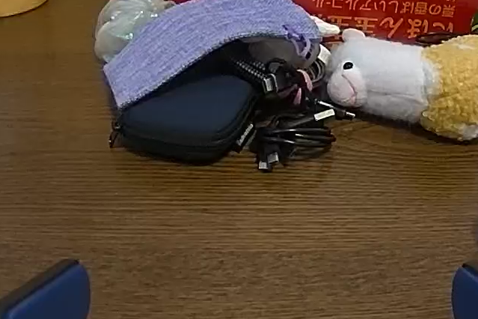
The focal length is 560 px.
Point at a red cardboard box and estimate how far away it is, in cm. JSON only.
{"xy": [347, 3], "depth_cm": 43.7}
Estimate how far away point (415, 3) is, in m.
0.44
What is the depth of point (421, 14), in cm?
44.6
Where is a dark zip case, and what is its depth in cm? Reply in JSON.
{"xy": [190, 115], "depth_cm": 31.3}
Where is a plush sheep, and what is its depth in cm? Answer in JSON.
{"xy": [422, 78], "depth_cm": 33.8}
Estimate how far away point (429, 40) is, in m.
0.46
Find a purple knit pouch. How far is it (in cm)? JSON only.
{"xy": [190, 52], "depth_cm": 32.6}
